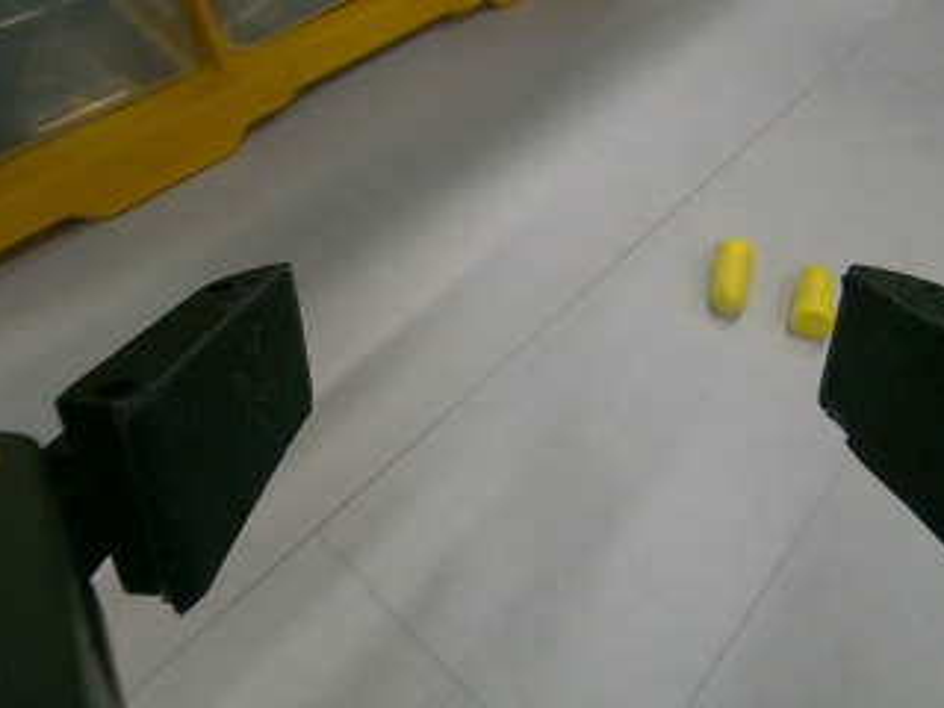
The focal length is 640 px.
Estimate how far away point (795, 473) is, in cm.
17.8
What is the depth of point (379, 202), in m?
0.223
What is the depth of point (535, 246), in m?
0.217
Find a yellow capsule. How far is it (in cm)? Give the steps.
Location: (809, 323)
Edges: (811, 266), (811, 337)
Size in the image = 337 - 266 = 71 px
Physical size ≈ 2.4 cm
Distance = focal length · physical size / size in the image = 640 · 2.4 / 71 = 21.6 cm
